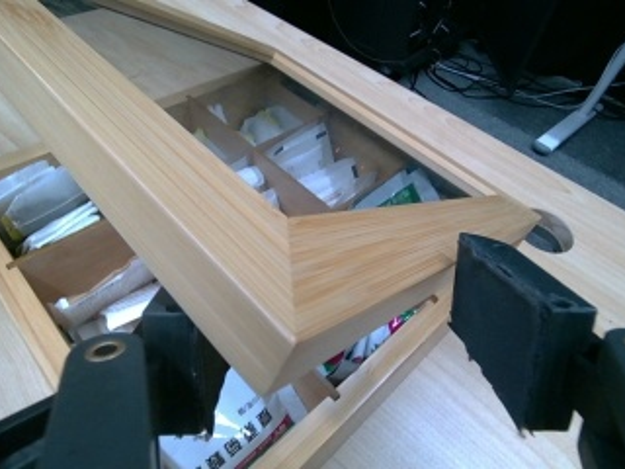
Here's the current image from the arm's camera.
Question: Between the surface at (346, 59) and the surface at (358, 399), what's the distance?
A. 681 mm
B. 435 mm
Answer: B. 435 mm

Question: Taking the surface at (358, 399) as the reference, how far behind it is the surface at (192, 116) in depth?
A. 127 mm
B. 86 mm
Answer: A. 127 mm

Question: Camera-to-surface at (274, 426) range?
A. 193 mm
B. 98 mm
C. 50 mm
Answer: A. 193 mm

